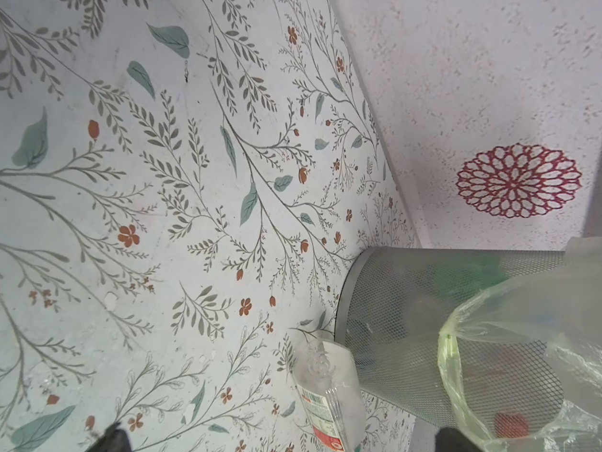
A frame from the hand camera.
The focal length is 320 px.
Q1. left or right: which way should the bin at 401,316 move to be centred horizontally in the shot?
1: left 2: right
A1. 1

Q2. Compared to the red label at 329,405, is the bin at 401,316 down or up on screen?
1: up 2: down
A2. 1

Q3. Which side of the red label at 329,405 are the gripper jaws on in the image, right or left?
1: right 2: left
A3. 2

